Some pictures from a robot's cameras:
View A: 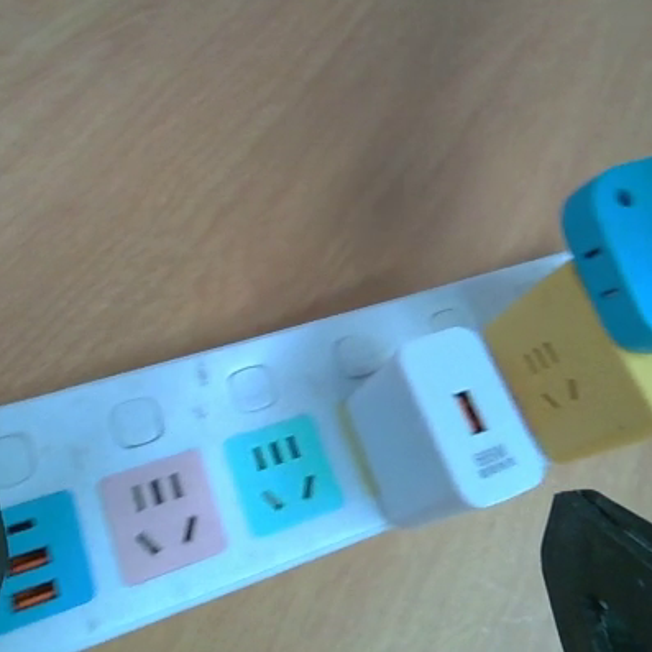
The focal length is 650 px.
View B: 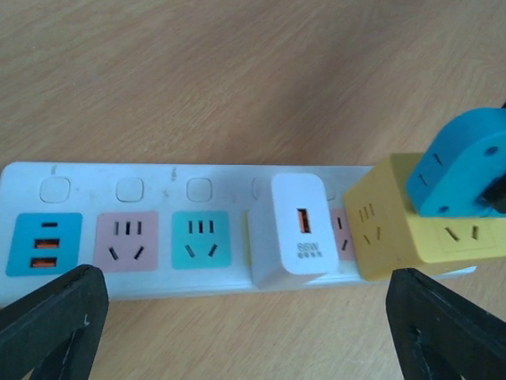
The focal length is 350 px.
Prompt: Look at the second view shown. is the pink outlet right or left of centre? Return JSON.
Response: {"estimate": "left"}

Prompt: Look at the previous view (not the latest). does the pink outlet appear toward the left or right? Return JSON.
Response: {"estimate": "left"}

